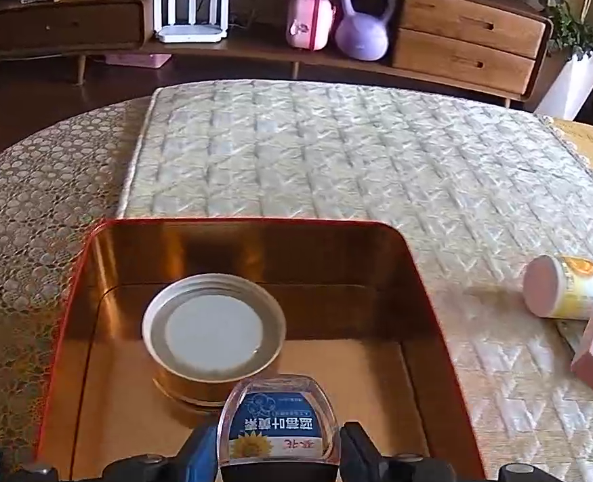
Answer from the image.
Operator: From the camera, how far is the spot at pixel (93, 130)?
Robot: 491 millimeters
Operator: what depth is the spot at pixel (252, 255) at
Robot: 305 millimeters
Operator: Checking: how far is the spot at pixel (106, 203) from my camera right now?
Robot: 396 millimeters
Operator: I need to know: is the spot at pixel (220, 384) over 500 millimeters from the camera? Yes or no?
Robot: No
Operator: Of the spot at pixel (312, 85) and the spot at pixel (329, 53), is the latter farther from the camera? Yes or no?
Robot: Yes
Operator: Tell me how far into the scene the spot at pixel (446, 135) sits, measured from the camera.
Robot: 546 millimeters
